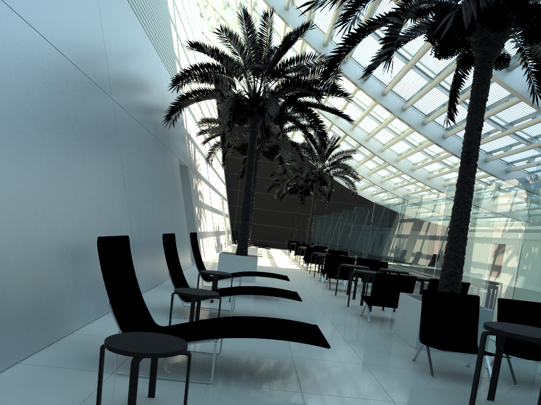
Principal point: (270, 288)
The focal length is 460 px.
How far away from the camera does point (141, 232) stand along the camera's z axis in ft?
28.1

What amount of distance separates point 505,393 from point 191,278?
786cm

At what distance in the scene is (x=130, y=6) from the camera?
9.63m

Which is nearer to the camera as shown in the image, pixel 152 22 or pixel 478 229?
pixel 478 229

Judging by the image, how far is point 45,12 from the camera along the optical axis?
528 cm

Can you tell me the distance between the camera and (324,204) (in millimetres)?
33025

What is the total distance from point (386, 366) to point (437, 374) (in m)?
0.56

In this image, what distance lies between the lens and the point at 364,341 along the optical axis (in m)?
6.35

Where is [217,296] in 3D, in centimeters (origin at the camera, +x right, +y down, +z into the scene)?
(-65, 11, 568)

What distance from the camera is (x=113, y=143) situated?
24.2 feet

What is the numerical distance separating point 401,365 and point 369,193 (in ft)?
106

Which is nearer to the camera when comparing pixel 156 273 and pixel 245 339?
pixel 245 339

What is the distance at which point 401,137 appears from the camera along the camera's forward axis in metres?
20.4

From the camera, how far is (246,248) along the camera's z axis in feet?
40.3

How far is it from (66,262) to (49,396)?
7.21 feet

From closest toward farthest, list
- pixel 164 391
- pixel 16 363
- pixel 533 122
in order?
1. pixel 164 391
2. pixel 16 363
3. pixel 533 122

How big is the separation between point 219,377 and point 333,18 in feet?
48.6

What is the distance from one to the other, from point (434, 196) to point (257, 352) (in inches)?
296

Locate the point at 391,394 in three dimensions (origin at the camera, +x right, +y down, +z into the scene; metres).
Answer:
(1.12, 0.98, 4.26)

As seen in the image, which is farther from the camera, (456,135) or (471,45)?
(456,135)

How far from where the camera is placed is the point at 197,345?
515cm

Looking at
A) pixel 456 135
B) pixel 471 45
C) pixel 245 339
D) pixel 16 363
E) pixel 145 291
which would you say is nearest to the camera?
pixel 16 363

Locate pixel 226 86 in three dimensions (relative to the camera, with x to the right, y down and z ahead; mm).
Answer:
(-1074, -4910, 11214)
